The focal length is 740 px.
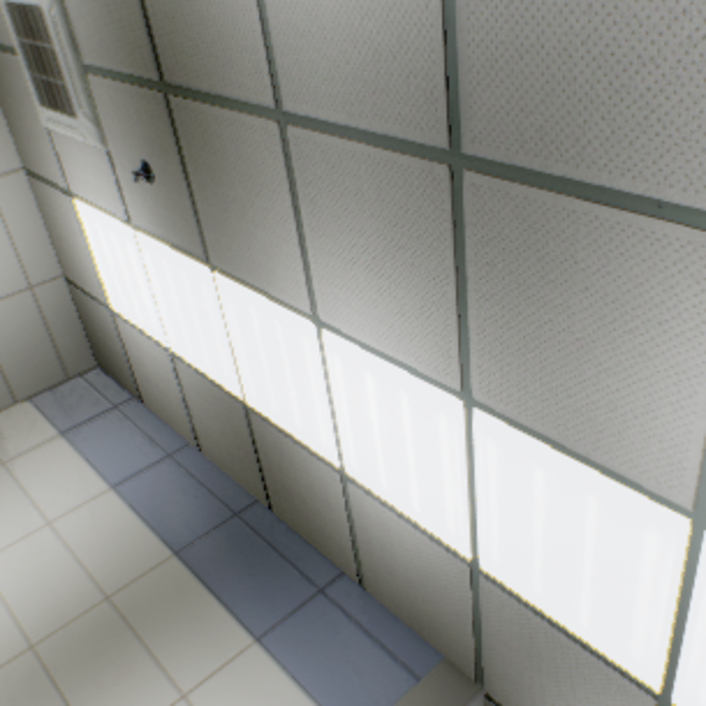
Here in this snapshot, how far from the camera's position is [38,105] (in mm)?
5237

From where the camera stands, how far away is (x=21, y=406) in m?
7.06

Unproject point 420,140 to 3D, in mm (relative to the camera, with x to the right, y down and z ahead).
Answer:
(239, -731, 2545)

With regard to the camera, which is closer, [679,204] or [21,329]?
[679,204]

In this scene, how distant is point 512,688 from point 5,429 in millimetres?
5024

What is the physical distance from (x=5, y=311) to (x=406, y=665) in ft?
15.4

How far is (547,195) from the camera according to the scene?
2.22m

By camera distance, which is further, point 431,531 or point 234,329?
point 234,329

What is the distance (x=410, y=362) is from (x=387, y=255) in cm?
49

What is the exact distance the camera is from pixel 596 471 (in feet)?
8.49

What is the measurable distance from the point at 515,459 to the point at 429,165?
1.19m

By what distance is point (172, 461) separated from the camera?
6091mm

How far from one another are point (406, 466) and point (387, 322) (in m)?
0.81

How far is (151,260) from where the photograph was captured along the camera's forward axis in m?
5.04

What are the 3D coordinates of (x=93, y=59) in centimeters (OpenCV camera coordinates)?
(-145, -167, 434)

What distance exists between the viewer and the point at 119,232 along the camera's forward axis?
5.29 meters

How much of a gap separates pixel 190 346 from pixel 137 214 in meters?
0.94

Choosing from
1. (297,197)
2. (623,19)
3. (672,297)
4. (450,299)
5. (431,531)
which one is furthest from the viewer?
(431,531)

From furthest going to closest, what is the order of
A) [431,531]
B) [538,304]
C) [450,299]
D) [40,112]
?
[40,112]
[431,531]
[450,299]
[538,304]

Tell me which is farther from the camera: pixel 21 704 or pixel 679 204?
pixel 21 704

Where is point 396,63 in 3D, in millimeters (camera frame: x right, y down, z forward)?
(155, -964, 2475)

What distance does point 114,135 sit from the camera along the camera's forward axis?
15.1ft

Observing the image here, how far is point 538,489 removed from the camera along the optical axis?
287 centimetres
